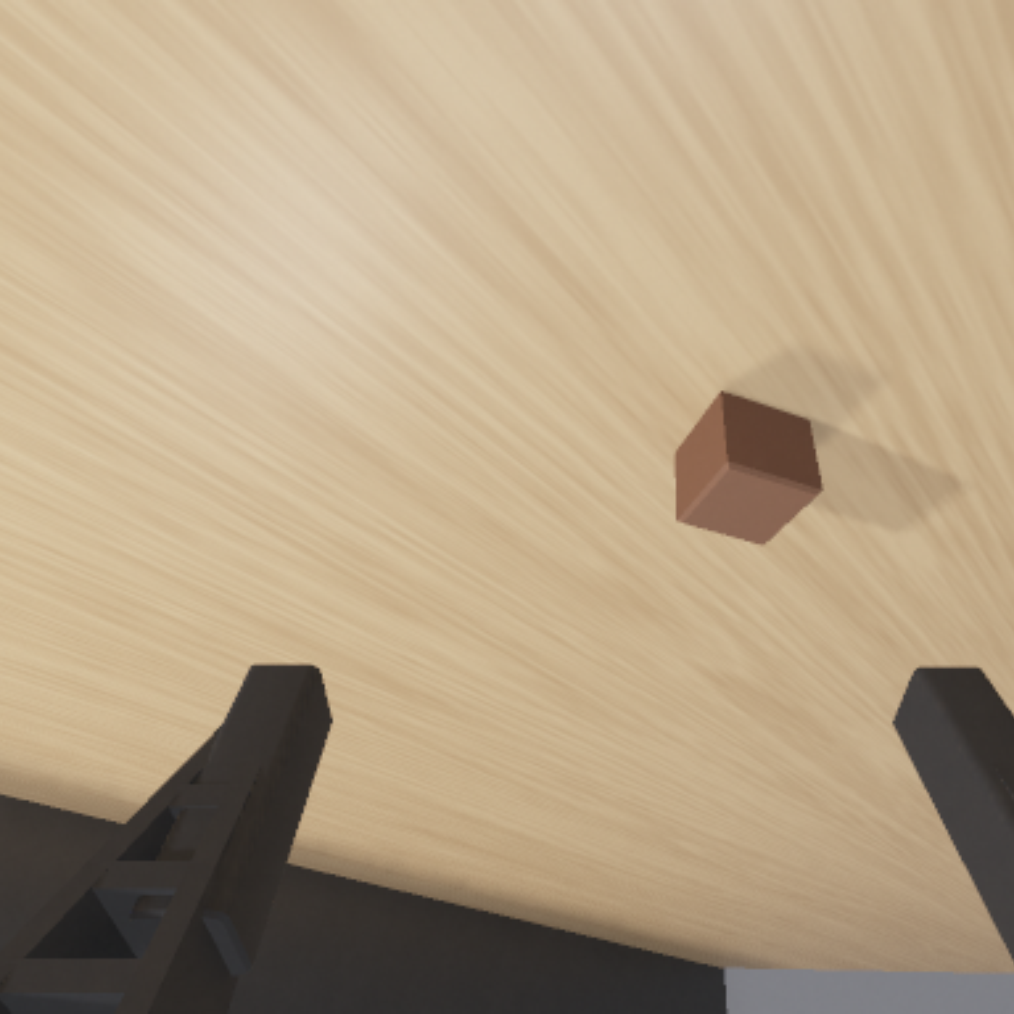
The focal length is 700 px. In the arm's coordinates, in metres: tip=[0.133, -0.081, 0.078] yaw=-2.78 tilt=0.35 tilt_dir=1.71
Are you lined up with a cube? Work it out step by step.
Cube: at (745, 471)
Where the gripper would land: (629, 261)
Error right in the image ~ 0.034 m
Error up in the image ~ -0.041 m
Image right, in the arm's axes = (cos(yaw), sin(yaw)) = (cos(-2.78), sin(-2.78)) = (-0.935, -0.354)
Image up, in the arm's axes = (-sin(yaw), cos(yaw)) = (0.354, -0.935)
Move = error right * image right + error up * image up = 0.034 * (-0.935, -0.354) + (-0.041) * (0.354, -0.935) = (-0.046, 0.026) m
New position = tip + move = (0.133, -0.081) + (-0.046, 0.026) = (0.087, -0.055) m
Length of the move = sqrt((-0.046)**2 + 0.026**2) = 0.053 m
Lined up (within 0.02 m)? 0.053 >= 0.02, so no
